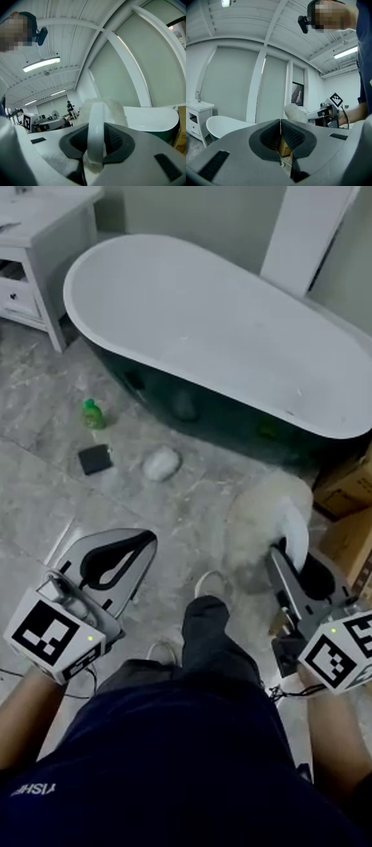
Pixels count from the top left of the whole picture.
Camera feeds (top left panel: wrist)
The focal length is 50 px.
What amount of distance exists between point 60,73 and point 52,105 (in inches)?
115.02

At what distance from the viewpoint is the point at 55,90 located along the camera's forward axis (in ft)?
11.174

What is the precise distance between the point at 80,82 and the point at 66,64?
1539mm

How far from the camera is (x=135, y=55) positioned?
0.797 m

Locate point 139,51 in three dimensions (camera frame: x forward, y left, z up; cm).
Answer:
(70.6, -90.0, 83.1)

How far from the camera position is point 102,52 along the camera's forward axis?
1518 mm

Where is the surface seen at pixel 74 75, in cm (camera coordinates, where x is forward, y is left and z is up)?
(317.9, 113.7, 105.6)

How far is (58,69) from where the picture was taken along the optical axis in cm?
202.4

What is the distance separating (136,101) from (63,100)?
15.800 feet

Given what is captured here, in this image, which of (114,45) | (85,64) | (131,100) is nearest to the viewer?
(114,45)

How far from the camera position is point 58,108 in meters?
4.028

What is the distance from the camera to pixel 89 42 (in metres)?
1.347

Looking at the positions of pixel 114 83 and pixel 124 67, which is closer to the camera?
pixel 124 67

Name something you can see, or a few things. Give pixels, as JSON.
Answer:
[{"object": "white handle", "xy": [96, 127]}]

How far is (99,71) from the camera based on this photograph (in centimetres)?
194.1

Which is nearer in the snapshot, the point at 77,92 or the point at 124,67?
the point at 124,67

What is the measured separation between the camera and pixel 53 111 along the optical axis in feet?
12.773

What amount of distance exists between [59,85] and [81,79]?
1.715 meters
